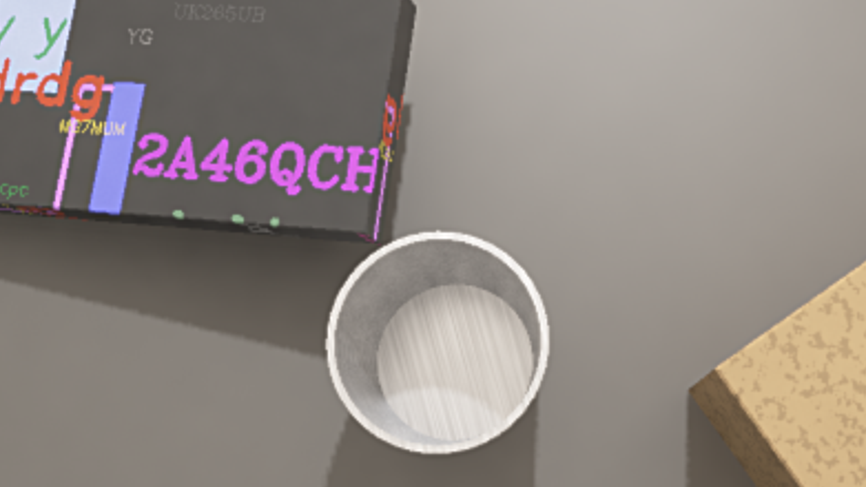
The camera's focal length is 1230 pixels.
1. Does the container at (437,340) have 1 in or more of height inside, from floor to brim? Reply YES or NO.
YES
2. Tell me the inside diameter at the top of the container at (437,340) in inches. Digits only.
2
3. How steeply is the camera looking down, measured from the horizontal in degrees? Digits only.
77
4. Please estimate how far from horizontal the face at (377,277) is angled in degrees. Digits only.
87
